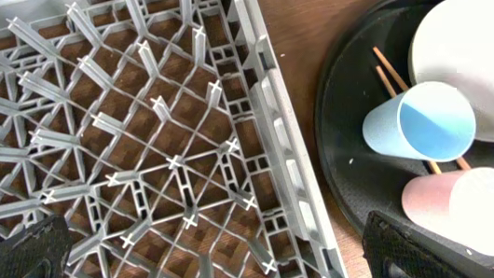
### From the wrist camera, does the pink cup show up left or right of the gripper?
right

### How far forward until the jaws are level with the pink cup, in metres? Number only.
0.144

